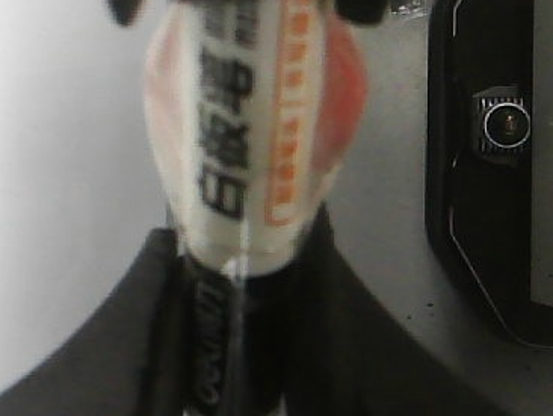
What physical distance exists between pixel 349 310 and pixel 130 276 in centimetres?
3.1

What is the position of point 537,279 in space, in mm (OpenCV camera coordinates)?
(278, 74, 828)

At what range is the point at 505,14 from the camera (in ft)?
2.822

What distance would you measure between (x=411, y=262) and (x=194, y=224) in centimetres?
97.0

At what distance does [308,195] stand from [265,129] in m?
0.014

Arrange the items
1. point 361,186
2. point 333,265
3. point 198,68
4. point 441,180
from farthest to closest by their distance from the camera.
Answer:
point 361,186
point 441,180
point 333,265
point 198,68

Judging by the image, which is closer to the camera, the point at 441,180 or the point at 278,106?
the point at 278,106

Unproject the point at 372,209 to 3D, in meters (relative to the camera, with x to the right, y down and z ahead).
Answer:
(0.133, 0.001, 1.043)

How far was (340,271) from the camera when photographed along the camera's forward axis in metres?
0.106

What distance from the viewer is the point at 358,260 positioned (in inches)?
41.54

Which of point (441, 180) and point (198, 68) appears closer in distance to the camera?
point (198, 68)

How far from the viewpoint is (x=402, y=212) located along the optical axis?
1040mm

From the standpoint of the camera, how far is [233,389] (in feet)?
0.374

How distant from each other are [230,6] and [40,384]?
45 millimetres

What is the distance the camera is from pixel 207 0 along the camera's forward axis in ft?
0.265

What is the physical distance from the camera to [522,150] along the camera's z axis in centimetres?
83.2

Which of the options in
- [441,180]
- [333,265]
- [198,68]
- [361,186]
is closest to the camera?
[198,68]

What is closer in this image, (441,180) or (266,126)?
(266,126)

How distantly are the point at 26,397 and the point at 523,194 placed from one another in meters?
0.833

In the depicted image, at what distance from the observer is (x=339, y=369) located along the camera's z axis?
8.5 centimetres

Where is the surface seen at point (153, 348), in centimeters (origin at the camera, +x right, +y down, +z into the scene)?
(-1.4, 1.6, 8.5)

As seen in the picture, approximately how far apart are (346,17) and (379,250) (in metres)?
0.978

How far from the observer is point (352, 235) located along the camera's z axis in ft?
3.448
